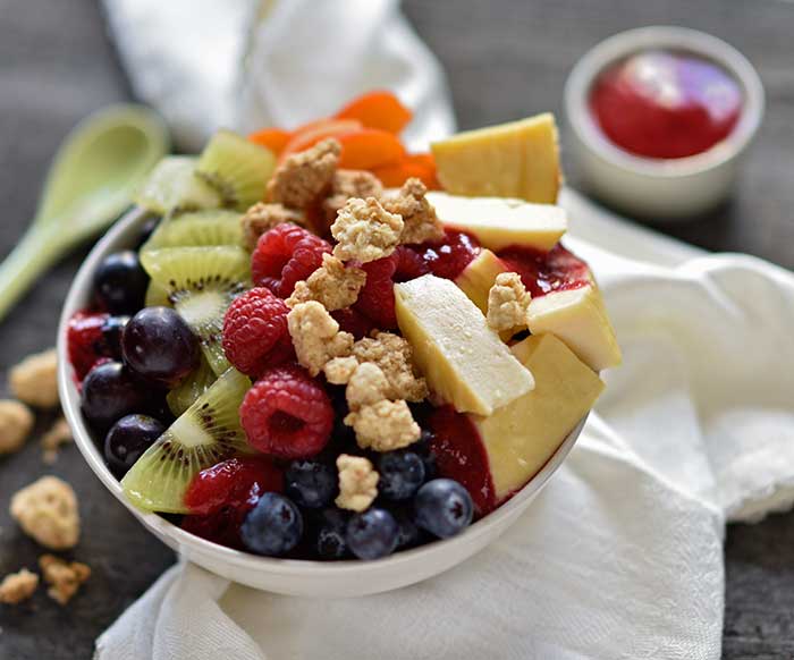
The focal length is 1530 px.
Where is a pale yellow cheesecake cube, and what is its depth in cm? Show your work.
Position in the image: (457, 347)
Opposite edges: (403, 282), (506, 404)
Span in pixels = √((506 − 403)² + (404 − 282)²) = 160 px
Actual span ≈ 3.7 cm
Distance from the camera = focal length × actual span / span in pixels = 1530 × 3.7 / 160 = 35.4 cm
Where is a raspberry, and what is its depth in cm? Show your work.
Position in the image: (287, 414)
Opposite edges: (255, 383), (322, 447)
Span in pixels = √((322 − 255)² + (447 − 383)²) = 93 px
Actual span ≈ 2.1 cm
Distance from the camera = focal length × actual span / span in pixels = 1530 × 2.1 / 93 = 34.5 cm
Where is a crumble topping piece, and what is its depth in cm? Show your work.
Position in the image: (330, 285)
Opposite edges: (287, 298), (365, 275)
Span in pixels = √((365 − 287)² + (298 − 275)²) = 81 px
Actual span ≈ 1.9 cm
Distance from the camera = focal length × actual span / span in pixels = 1530 × 1.9 / 81 = 35.9 cm
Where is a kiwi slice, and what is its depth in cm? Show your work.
Position in the image: (189, 447)
Opposite edges: (137, 506), (250, 380)
Span in pixels = √((250 − 137)² + (506 − 380)²) = 169 px
Actual span ≈ 4.0 cm
Distance from the camera = focal length × actual span / span in pixels = 1530 × 4.0 / 169 = 36.2 cm
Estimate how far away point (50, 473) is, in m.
0.442
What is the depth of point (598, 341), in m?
0.362
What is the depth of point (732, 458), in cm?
42.6
